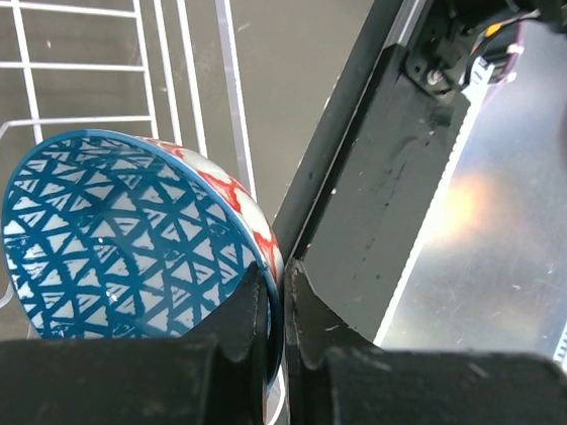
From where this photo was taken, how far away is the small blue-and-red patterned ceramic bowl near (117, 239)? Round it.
around 17 centimetres
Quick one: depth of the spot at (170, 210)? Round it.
around 17 centimetres
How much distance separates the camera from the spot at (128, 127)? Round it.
around 26 centimetres
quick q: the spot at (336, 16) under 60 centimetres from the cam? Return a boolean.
true
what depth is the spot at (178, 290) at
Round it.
around 18 centimetres
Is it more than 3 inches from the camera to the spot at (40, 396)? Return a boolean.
false
